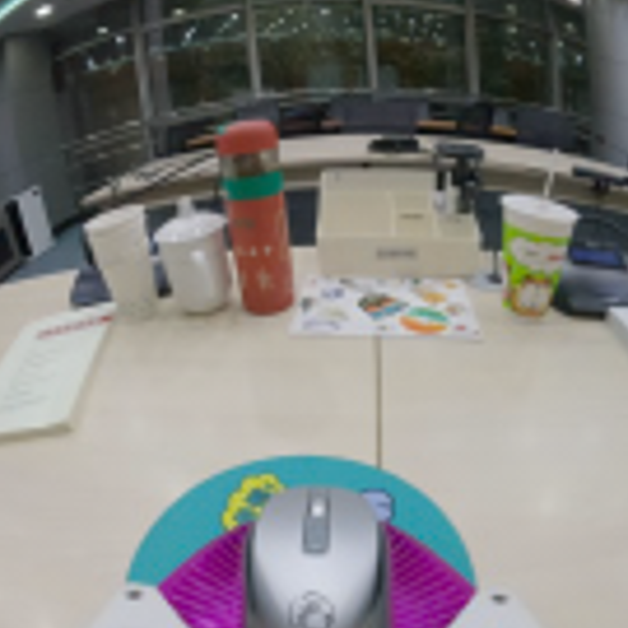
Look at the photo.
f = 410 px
What distance is the spot at pixel <295, 67> from the camera at?
[1] 2403 millimetres [2] 761 millimetres [3] 4271 millimetres [4] 1352 millimetres

[3]

I'm wondering how far the spot at pixel <146, 318> is from the spot at pixel <295, 67>.
[1] 15122 millimetres [2] 4828 millimetres [3] 8544 millimetres

[2]

At what distance from the camera does the spot at pixel <146, 318> appear?
[1] 349 millimetres [2] 513 millimetres

[2]

At what distance from the camera does the spot at pixel <593, 355> appear?
[1] 377 millimetres [2] 237 millimetres [3] 94 millimetres [4] 149 millimetres

[1]

How far is the spot at pixel <476, 560> from the spot at pixel <593, 355>?
[1] 293 millimetres [2] 134 millimetres [3] 1405 millimetres [4] 641 millimetres

[1]

Of the two, the spot at pixel <476, 560> and the spot at pixel <183, 109>, which one is farther back?
[1] the spot at pixel <183, 109> [2] the spot at pixel <476, 560>

[1]

